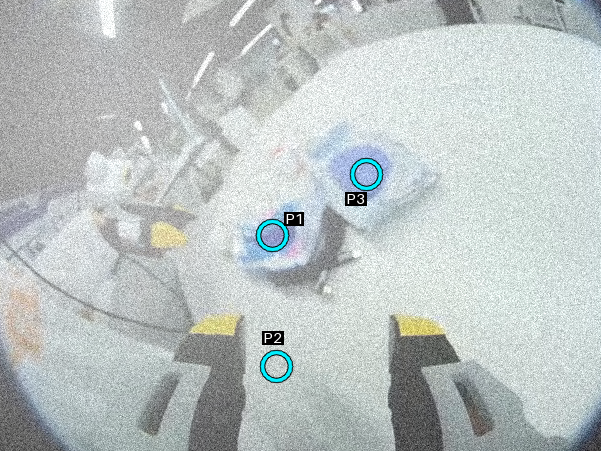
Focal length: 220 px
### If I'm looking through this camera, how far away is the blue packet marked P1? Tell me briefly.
The camera is 10.3in from the blue packet marked P1.

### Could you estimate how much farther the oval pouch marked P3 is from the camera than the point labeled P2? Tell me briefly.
That's about 2.2in.

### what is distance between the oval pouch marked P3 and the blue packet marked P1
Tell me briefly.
That's roughly 5.4in.

